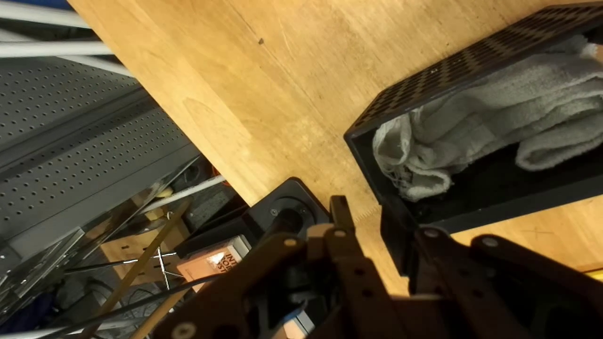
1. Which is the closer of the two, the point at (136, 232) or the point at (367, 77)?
point at (367, 77)
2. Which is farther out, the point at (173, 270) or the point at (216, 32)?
point at (173, 270)
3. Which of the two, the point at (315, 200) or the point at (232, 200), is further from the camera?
point at (232, 200)
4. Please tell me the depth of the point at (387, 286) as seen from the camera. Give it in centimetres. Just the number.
39.8
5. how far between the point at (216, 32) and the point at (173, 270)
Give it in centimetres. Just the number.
146.8
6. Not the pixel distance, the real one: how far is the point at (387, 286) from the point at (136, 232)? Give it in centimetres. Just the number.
162.2
